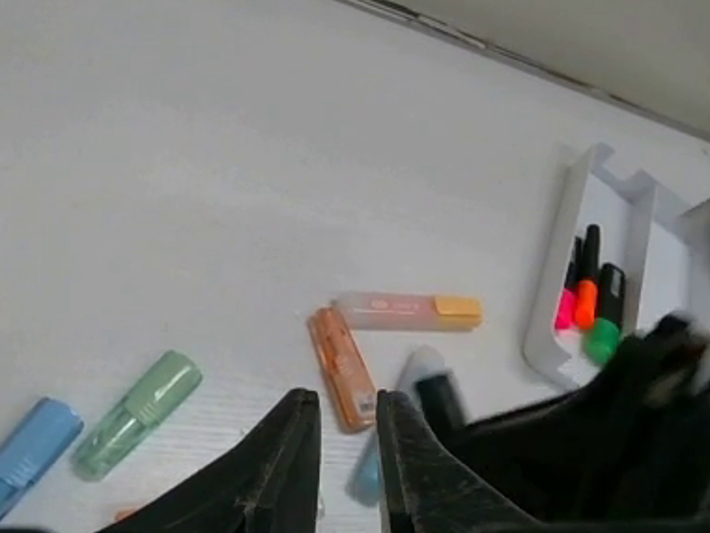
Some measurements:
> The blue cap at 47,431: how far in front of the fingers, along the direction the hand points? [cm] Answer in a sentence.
The forward distance from the fingertips along the approach axis to the blue cap at 47,431 is 11cm.
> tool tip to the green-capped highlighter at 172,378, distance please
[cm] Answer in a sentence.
Measured at the fingertips, my distance to the green-capped highlighter at 172,378 is 29cm.
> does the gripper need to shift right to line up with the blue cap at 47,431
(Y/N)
N
